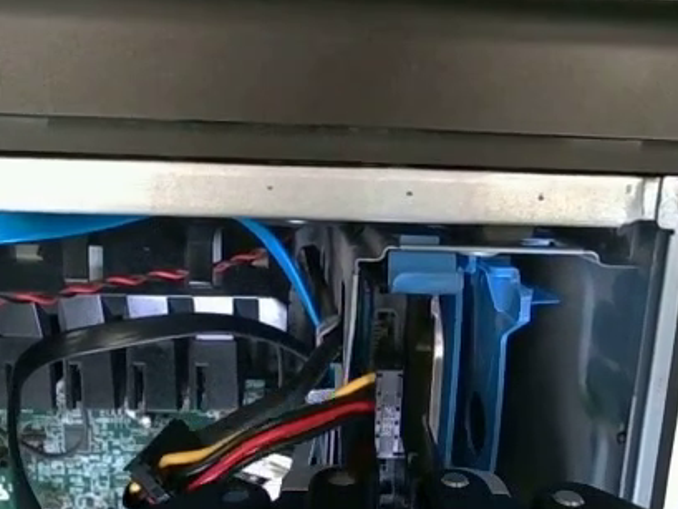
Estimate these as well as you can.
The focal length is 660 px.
Q1. What's the camera's distance to point (677,395)? I need it in centimeters. Number only.
A1. 14.9

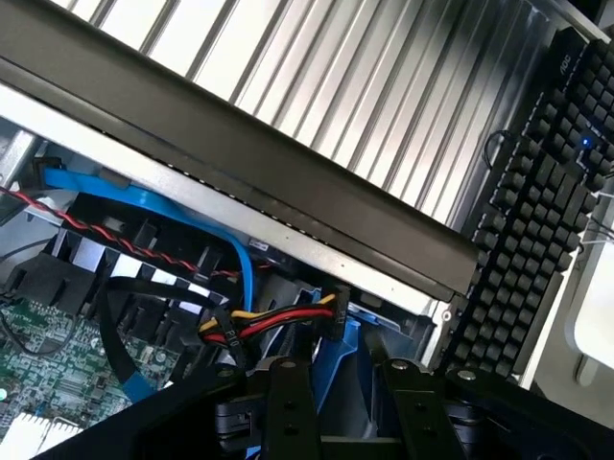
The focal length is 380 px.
Q2. What's the camera's distance to the keyboard at (537,220)? I need it in centimeters. Number only.
A2. 37.5

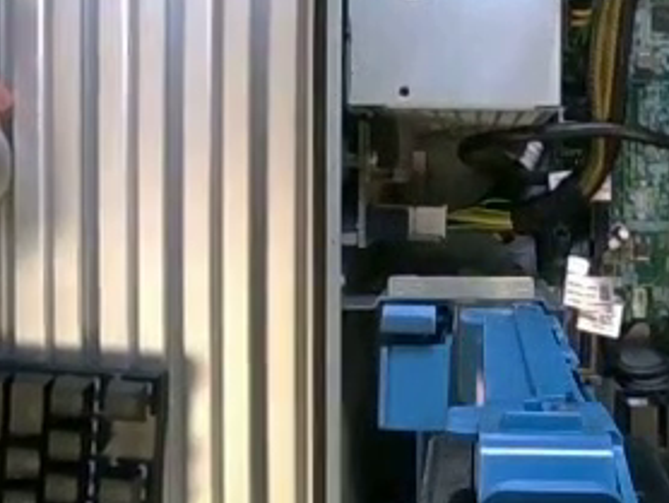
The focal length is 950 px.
Q3. What's the camera's distance to the keyboard at (22,501)? I need it in centimeters. Number only.
A3. 44.3

